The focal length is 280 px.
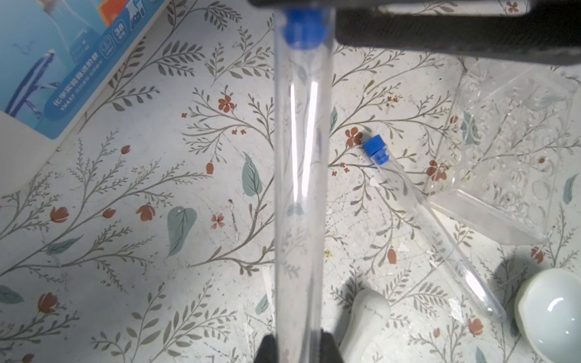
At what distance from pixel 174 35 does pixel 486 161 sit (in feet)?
0.921

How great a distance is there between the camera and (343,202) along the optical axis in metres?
0.221

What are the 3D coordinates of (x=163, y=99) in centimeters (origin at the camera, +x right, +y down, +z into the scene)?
(-9.8, -5.9, 22.3)

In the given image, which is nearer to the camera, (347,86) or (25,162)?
(25,162)

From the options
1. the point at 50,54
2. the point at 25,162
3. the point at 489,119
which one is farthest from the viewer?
the point at 489,119

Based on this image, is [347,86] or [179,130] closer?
[179,130]

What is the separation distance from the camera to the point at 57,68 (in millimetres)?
166

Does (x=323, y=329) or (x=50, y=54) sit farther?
(x=323, y=329)

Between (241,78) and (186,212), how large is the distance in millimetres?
109

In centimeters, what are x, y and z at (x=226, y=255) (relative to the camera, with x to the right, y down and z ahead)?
(-4.5, 5.0, 20.2)

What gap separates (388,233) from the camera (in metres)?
0.220

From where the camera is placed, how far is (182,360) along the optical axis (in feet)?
0.604

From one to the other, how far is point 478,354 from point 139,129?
298mm

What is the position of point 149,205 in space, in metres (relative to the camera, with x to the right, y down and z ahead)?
(-0.100, 0.016, 0.204)

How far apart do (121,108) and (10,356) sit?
163mm

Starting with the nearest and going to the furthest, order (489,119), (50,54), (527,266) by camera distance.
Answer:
1. (50,54)
2. (527,266)
3. (489,119)

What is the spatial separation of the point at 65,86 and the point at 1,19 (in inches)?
2.03

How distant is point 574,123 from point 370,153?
0.697 ft

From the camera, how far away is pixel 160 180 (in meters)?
0.209

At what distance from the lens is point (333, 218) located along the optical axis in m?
0.217

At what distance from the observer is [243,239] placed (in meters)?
0.206

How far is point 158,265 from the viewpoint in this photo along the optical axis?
0.196 m

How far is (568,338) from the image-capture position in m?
0.201
